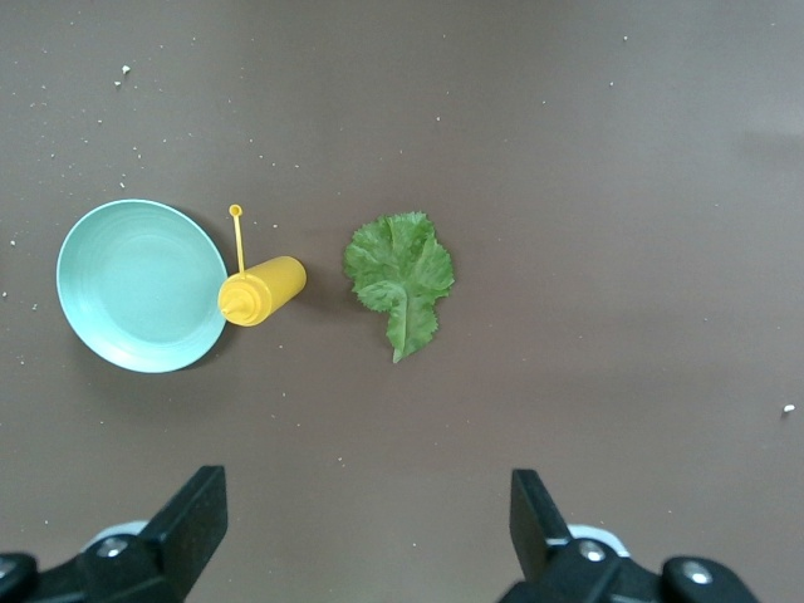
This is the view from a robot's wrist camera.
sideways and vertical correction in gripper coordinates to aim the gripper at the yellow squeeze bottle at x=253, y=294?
Left 116 mm / up 38 mm.
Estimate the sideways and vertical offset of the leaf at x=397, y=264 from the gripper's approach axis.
Right 6 mm / up 59 mm.
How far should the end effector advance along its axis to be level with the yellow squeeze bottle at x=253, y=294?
255 mm.
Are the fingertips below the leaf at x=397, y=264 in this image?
Yes.
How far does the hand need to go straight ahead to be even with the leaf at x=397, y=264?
389 mm.
